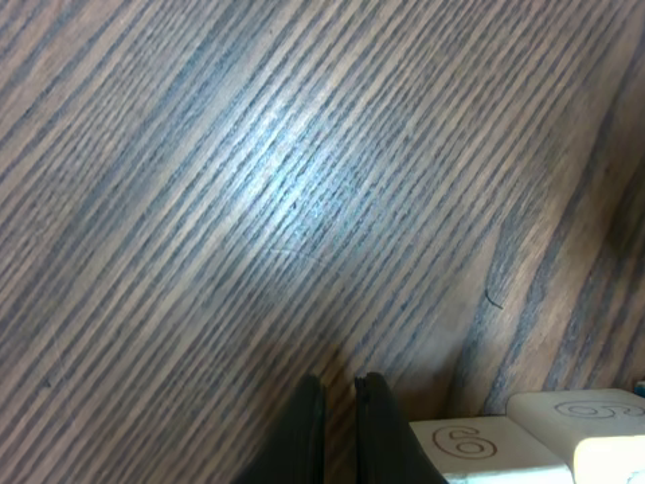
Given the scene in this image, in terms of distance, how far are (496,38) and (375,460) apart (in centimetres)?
10.6

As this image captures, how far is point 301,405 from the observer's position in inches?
3.02

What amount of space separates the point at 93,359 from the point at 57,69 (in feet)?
0.25

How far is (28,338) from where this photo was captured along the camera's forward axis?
0.11 metres

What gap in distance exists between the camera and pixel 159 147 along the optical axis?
112 mm

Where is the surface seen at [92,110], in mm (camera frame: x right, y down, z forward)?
(-59, -34, 114)

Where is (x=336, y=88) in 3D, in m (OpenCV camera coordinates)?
(0.004, -0.040, 0.113)

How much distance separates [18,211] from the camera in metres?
0.11

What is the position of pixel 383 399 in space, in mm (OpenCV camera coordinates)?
(11, 29, 78)

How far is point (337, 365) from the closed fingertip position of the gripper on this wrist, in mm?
13

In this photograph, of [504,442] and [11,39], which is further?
[11,39]

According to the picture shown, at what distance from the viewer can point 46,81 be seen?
115 mm

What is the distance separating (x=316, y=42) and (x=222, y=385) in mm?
90

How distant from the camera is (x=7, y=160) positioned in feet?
0.37

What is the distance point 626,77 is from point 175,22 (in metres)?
0.12

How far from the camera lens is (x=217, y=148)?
112 millimetres

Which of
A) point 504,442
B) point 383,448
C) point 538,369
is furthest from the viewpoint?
point 538,369

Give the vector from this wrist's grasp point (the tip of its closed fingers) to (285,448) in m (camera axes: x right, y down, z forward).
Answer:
(-0.007, -0.004, -0.032)

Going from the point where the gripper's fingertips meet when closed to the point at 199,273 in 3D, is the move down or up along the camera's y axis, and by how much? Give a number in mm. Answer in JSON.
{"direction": "up", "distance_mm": 26}

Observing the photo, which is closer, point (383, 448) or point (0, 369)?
point (383, 448)

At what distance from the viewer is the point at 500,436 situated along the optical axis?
0.292 ft

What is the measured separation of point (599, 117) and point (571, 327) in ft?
0.18

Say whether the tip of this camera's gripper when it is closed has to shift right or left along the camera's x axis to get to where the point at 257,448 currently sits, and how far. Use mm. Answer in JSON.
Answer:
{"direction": "left", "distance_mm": 18}

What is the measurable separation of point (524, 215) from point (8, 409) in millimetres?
137

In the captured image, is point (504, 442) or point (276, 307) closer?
point (504, 442)

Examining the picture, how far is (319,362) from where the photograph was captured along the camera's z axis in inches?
4.21

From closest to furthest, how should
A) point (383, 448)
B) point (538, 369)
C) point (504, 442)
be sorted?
point (383, 448), point (504, 442), point (538, 369)
